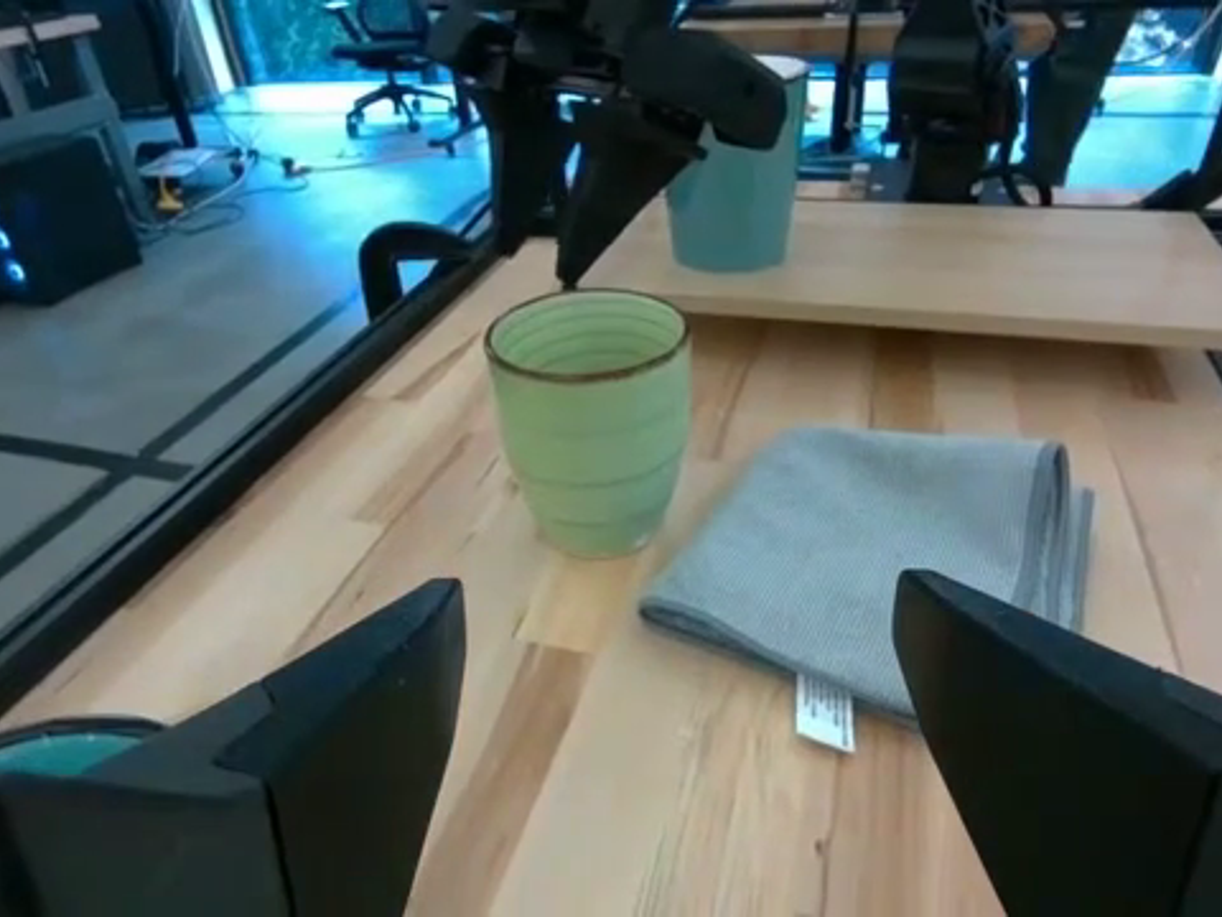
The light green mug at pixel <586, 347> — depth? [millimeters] 386 mm.
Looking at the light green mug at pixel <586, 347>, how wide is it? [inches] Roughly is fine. That'd be about 3 in.
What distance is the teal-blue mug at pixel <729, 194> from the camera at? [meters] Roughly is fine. Close to 0.51 m.
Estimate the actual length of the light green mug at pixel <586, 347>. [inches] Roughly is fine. Best guess, 5 in.
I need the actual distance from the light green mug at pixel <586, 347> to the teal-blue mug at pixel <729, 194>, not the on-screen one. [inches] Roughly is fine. 7 in
